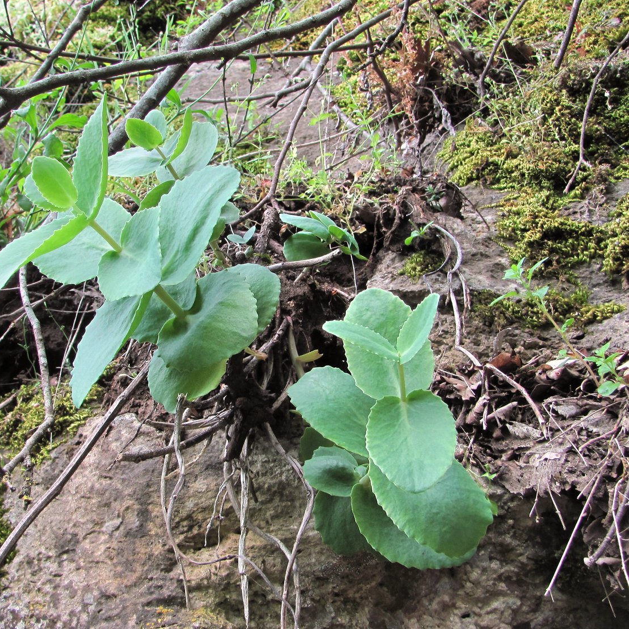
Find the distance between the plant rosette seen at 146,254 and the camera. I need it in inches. Roughly 12.2 in.
